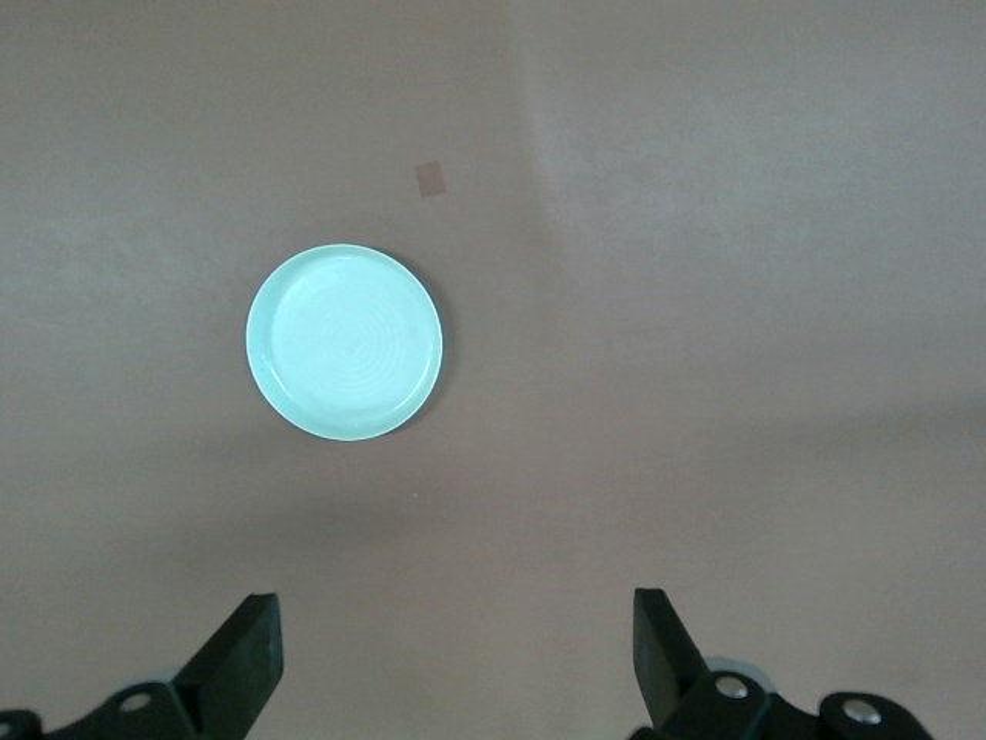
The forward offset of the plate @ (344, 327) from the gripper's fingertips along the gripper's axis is 41.5 cm.
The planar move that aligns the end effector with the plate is 13.7 cm to the left and 7.3 cm up.
